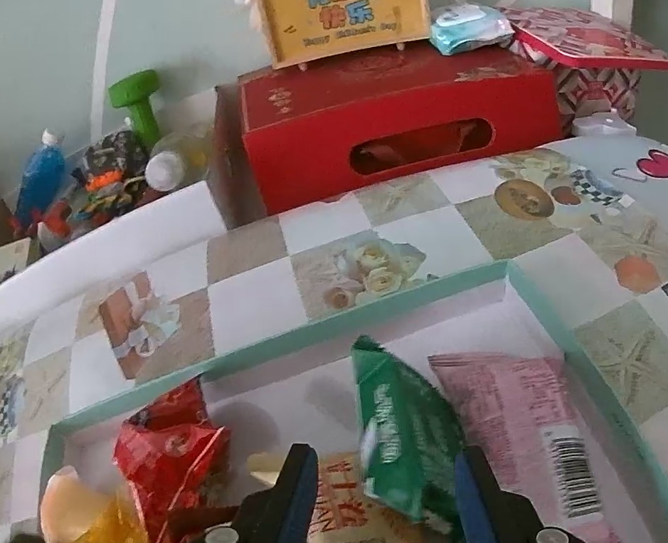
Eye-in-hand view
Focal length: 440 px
lens-to-spot at [151, 465] distance (millimeters) = 160
the red packet at [168, 452] distance from the green packet at [410, 445] (millimeters) = 101
closer to camera (the shallow mint-edged tray at [519, 316] vs the red packet at [168, 452]) = red packet
the checkered counter at [247, 302] distance from lens (millimeters) = 286
distance from camera to the spot at [278, 252] (millimeters) = 312
the green packet at [410, 445] vs the spot at [282, 201] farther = spot at [282, 201]
which nearer the spot at [628, 262] vs the pink packet at [524, 416] = pink packet at [524, 416]
the spot at [644, 325] camera distance (millimeters) = 199
